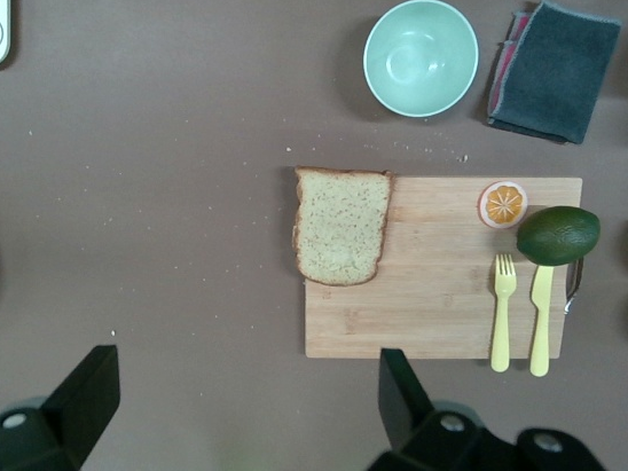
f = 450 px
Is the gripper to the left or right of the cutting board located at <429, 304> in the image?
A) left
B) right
A) left

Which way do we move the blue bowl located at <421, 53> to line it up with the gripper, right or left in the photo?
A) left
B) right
A) left

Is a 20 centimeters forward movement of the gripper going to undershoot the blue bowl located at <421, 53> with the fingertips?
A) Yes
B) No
A) Yes

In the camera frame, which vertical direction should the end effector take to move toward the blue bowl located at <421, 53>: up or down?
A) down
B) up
B) up

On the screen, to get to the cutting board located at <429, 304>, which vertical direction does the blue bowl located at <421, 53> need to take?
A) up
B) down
B) down

